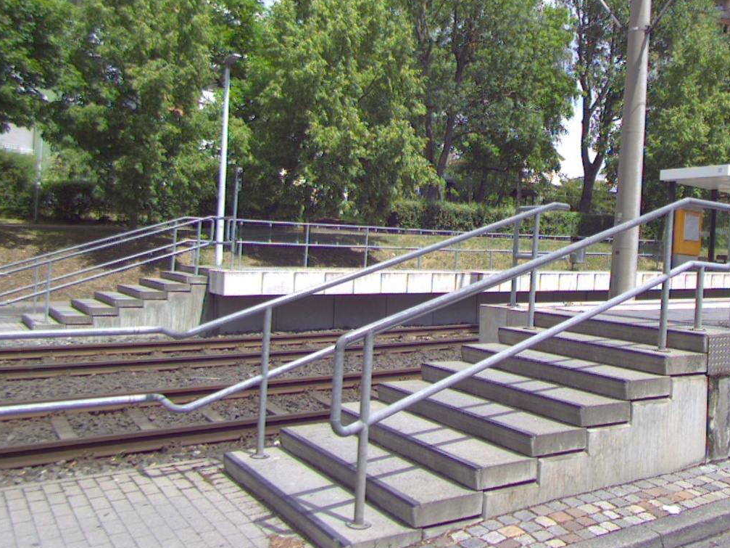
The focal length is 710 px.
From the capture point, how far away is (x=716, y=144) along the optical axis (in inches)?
1310

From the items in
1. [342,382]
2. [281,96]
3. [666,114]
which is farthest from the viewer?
[666,114]

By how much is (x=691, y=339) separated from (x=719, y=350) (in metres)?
0.26

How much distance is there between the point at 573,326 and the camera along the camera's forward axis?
17.7 ft

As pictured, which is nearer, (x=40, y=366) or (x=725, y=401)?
(x=725, y=401)

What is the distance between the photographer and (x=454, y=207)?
33.5 metres

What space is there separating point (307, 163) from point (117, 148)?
525cm

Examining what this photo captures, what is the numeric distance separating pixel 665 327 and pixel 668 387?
0.51 meters

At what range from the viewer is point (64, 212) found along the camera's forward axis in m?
25.2

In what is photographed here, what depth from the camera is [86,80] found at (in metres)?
20.1

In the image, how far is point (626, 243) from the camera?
12311mm

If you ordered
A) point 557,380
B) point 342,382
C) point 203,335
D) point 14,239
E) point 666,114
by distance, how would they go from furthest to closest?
point 666,114, point 14,239, point 203,335, point 342,382, point 557,380

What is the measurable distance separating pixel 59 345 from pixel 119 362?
1.58 metres

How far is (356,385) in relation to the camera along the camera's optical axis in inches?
334

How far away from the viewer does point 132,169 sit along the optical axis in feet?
65.0

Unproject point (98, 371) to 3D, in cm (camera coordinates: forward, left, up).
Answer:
(852, 305, -108)

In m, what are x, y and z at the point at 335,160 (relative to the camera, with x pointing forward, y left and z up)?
(22.29, 0.89, 3.39)

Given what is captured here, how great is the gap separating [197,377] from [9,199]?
19989 millimetres

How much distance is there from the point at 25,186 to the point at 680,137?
27780mm

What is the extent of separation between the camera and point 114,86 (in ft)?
67.0

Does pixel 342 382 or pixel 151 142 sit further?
pixel 151 142

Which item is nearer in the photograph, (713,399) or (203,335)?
(713,399)

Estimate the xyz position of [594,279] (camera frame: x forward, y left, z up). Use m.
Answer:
(16.91, -5.57, -0.13)
